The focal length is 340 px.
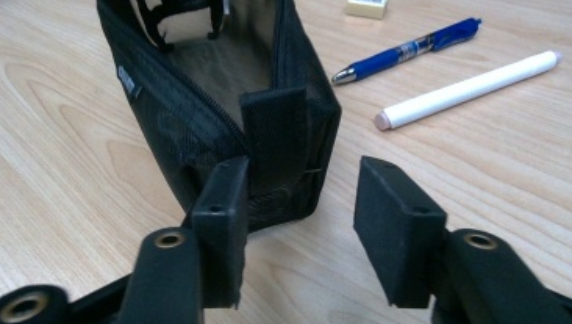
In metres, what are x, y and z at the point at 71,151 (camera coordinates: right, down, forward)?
(-0.129, -0.007, 0.197)

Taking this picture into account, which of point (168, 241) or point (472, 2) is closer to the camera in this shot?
point (168, 241)

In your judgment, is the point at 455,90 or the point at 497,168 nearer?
the point at 497,168

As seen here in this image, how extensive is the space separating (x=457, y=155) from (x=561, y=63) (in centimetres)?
13.7

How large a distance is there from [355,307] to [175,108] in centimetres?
10.2

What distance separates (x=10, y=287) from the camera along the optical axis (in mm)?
140

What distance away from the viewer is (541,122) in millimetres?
211

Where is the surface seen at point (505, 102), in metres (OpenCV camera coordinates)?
(0.140, -0.038, 0.224)

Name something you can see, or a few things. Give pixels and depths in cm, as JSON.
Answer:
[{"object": "white marker", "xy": [466, 90], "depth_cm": 21.7}, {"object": "small eraser", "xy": [366, 3], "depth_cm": 29.8}, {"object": "blue pen", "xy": [408, 50], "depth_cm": 25.1}]

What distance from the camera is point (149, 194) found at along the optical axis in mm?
174

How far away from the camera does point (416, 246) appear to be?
0.244ft

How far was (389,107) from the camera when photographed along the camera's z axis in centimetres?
20.2

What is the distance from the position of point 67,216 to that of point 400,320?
16.2 cm

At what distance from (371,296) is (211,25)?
238 millimetres

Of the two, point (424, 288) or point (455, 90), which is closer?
point (424, 288)

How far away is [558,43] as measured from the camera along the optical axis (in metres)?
0.272

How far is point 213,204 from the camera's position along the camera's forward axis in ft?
0.237

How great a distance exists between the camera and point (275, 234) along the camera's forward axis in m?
0.159
